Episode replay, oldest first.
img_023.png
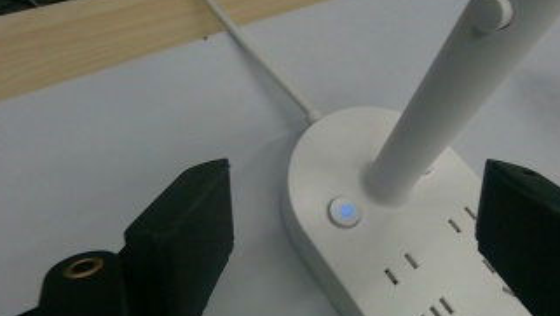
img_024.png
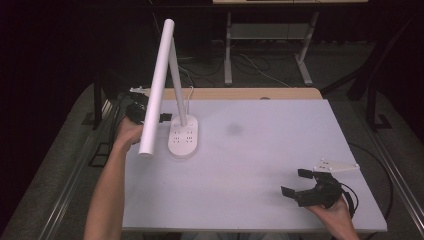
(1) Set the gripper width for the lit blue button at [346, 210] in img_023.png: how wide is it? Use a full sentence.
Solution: The real width of the lit blue button at [346, 210] in img_023.png is roughly 0.6 in.
